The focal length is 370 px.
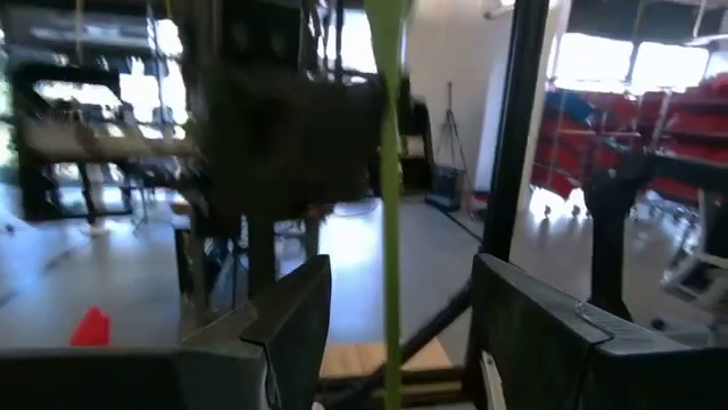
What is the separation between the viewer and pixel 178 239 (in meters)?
2.51

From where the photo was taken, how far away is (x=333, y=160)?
142 mm

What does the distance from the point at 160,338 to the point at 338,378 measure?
6.100ft

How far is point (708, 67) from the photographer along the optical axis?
4.14m

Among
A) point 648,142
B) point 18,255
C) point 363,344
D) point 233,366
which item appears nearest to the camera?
point 233,366

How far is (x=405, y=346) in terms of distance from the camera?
61.8cm

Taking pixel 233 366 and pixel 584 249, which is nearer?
pixel 233 366

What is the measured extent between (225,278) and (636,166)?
7.472 feet

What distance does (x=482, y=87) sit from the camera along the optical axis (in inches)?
192.67

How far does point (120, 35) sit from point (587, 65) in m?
5.46

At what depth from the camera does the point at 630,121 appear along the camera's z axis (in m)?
4.44

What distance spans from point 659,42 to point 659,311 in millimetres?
3605

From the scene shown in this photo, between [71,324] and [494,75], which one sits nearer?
[71,324]

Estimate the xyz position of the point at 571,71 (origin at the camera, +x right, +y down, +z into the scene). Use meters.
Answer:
(2.657, -1.787, 4.757)

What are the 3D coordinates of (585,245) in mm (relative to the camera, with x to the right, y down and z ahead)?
(2275, 386, 3824)

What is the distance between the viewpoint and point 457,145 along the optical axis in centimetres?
507.1

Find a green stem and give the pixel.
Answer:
(389,205)

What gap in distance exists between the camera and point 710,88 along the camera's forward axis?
3923mm
